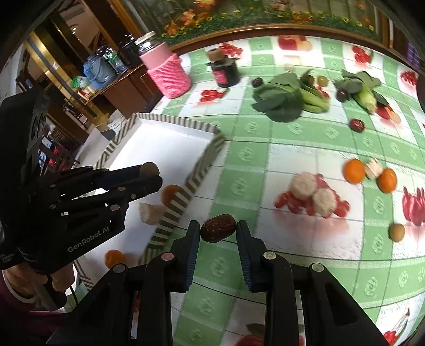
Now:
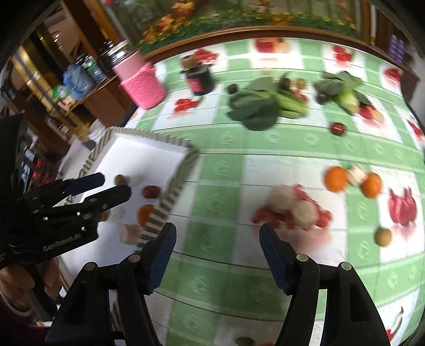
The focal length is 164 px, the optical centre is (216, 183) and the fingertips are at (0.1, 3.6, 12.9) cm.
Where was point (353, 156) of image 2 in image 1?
[370, 152]
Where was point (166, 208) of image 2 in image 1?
[191, 189]
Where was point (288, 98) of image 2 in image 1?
[311, 93]
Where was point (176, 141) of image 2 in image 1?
[203, 127]
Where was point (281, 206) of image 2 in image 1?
[303, 192]
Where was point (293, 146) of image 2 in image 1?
[315, 138]
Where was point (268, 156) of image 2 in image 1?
[291, 146]
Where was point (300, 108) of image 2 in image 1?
[322, 103]
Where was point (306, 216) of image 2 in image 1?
[326, 204]
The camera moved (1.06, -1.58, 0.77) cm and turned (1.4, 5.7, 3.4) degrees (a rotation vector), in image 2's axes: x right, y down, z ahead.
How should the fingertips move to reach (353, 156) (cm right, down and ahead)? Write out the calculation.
Match in image 1: (370, 152)
Lens distortion: too large to triangulate
Depth by eye ≈ 17.3 cm
Right of the camera ≈ 19.8 cm
Down from the camera ≈ -3.9 cm
From the fingertips = (right, down, depth) − fingertips = (19.8, -3.9, 17.3) − (0.1, 3.6, 12.9) = (19.7, -7.5, 4.4) cm
Would the fingertips close on that exact spot? no
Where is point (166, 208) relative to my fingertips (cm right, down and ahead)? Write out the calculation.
Match in image 1: (191, 189)
Lens distortion: small
Without the rotation = (191, 189) rotated by (-1.4, -5.7, -3.4) degrees = (174, 195)
Parallax in y = 195 − 208 = -13 px
Pixels from centre = 195 − 183 = 12 px
Depth = (focal length × move down − pixels from centre × move ahead) ÷ parallax = (164 × (-1.58) − 12 × 0.77) ÷ (-13) = (-259.12 − 9.24) ÷ (-13) = -268.36 ÷ (-13) = 20.6 cm
Right of the camera ≈ -6.6 cm
Down from the camera ≈ 3.3 cm
From the fingertips = (right, down, depth) − fingertips = (-6.6, 3.3, 20.6) − (0.1, 3.6, 12.9) = (-6.7, -0.3, 7.7) cm
Would the fingertips close on that exact spot? no
